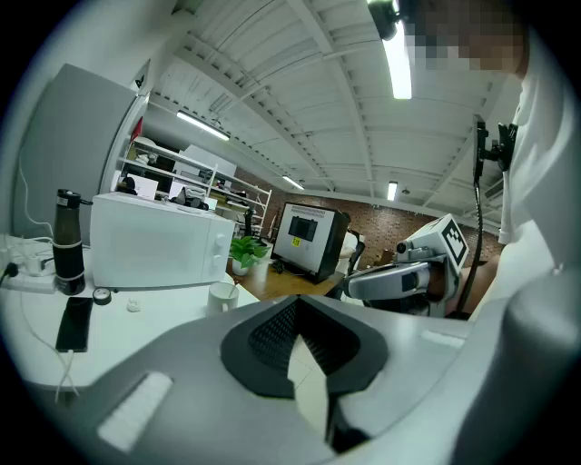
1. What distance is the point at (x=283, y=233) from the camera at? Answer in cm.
101.1
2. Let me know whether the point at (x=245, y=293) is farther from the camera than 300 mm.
Yep.
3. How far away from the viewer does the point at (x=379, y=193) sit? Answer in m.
4.171
